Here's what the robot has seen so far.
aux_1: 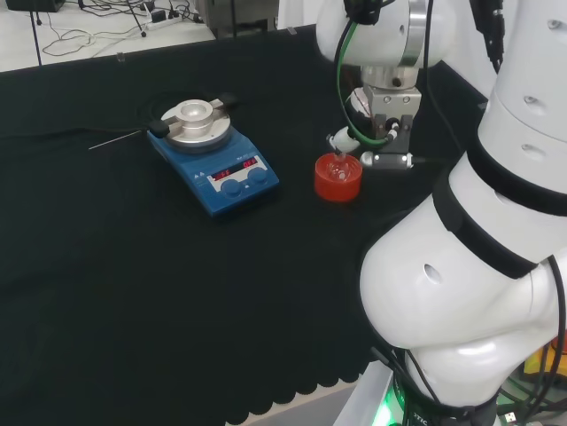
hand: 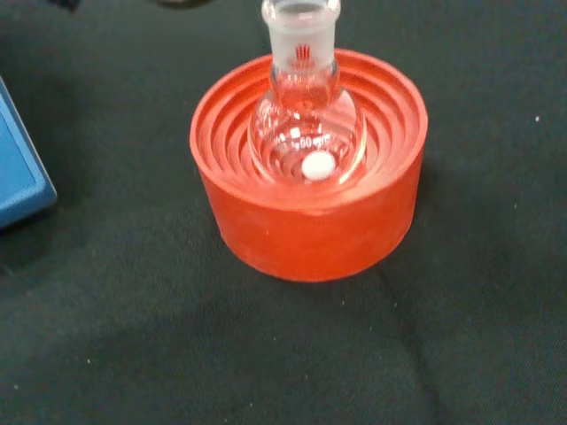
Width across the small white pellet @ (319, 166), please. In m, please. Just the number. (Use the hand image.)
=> 0.012
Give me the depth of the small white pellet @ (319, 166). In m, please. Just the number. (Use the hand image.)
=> 0.205
